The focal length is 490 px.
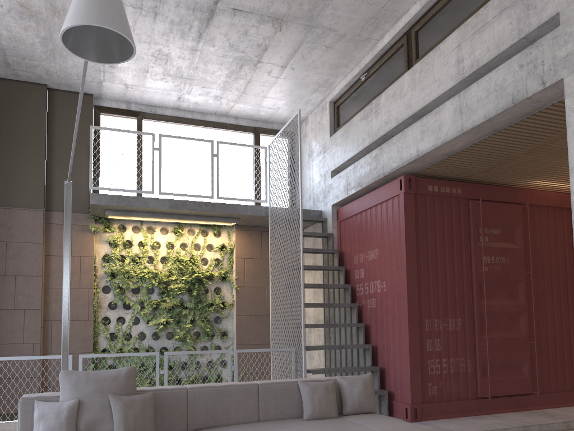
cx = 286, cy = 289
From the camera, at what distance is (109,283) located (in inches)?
314

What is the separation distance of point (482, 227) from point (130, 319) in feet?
18.1

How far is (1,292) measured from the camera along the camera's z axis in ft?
23.6

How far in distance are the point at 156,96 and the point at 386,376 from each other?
5.79m

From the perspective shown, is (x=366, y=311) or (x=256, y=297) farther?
(x=256, y=297)

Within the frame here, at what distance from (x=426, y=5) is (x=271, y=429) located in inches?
200

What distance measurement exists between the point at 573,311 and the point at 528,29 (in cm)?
437

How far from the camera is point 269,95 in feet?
26.8

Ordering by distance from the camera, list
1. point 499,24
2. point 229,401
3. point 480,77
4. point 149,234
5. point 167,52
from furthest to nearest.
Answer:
point 149,234 > point 167,52 > point 480,77 > point 499,24 > point 229,401

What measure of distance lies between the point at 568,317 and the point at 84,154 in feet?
25.6

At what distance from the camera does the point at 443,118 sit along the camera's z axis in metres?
5.38

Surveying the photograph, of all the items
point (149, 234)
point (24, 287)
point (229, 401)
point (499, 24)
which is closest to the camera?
point (229, 401)

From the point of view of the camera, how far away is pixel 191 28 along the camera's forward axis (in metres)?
6.32

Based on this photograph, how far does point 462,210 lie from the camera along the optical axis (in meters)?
6.59

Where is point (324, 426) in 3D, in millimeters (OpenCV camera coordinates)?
(301, 1104, 3963)

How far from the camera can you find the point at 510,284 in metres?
6.77

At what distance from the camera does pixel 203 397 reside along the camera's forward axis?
412 centimetres

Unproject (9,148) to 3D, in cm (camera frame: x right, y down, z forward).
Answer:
(-418, -212, 741)

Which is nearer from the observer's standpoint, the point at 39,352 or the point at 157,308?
the point at 39,352

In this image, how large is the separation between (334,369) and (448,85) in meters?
3.57

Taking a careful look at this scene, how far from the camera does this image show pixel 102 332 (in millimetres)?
7758

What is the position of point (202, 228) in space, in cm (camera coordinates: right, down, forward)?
(-148, -107, 860)

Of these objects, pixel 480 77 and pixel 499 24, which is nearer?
pixel 499 24
